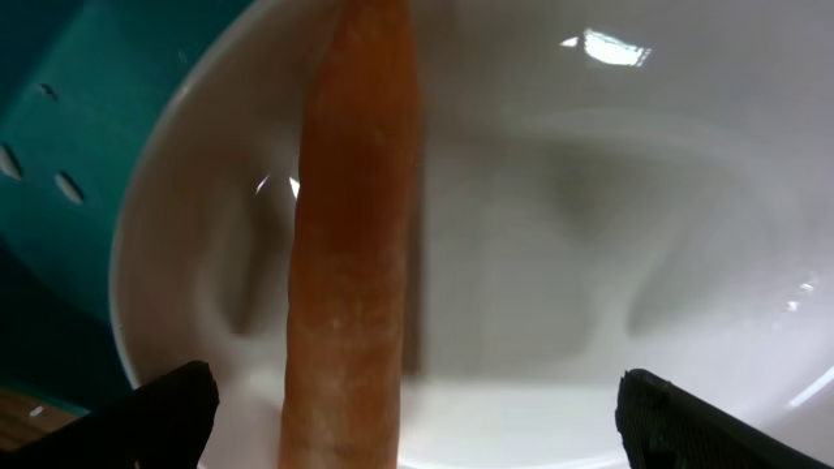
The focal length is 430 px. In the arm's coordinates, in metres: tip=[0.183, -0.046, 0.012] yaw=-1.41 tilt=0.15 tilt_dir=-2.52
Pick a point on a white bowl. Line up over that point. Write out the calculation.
White bowl: at (623, 232)
Going straight down, the gripper lands at: (411, 336)
Gap right in the picture: about 0.047 m
Gap up in the picture: about 0.031 m
Picture right, in the arm's axes = (cos(yaw), sin(yaw)) = (cos(-1.41), sin(-1.41)) = (0.160, -0.987)
Picture up, in the arm's axes = (-sin(yaw), cos(yaw)) = (0.987, 0.160)
Move = gap right * picture right + gap up * picture up = 0.047 * (0.160, -0.987) + 0.031 * (0.987, 0.160) = (0.038, -0.041) m
Goal = tip + move = (0.183, -0.046) + (0.038, -0.041) = (0.221, -0.087) m
Distance to move = sqrt(0.038^2 + (-0.041)^2) = 0.056 m
Lined up before the move (within 0.02 m)? 0.056 >= 0.02, so no
